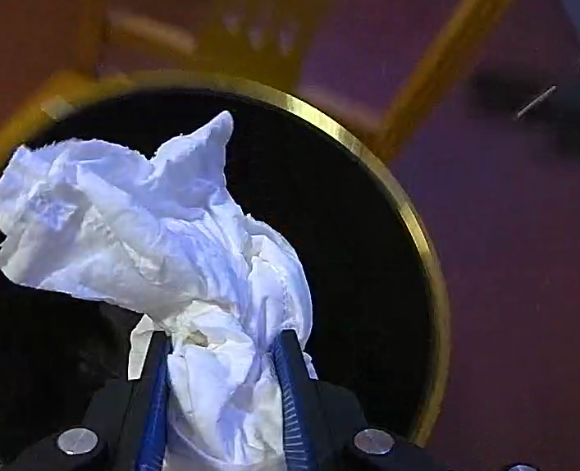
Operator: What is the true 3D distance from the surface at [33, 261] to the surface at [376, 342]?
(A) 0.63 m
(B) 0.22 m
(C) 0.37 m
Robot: (B)
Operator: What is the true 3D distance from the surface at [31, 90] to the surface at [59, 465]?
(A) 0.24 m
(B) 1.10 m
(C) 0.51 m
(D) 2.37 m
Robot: (B)
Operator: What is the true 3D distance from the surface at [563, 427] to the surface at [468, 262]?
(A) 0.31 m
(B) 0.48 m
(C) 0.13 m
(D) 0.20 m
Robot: (B)
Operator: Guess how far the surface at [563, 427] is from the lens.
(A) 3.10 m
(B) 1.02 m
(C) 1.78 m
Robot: (B)
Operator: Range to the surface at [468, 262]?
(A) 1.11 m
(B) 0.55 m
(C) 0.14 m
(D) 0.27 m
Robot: (A)
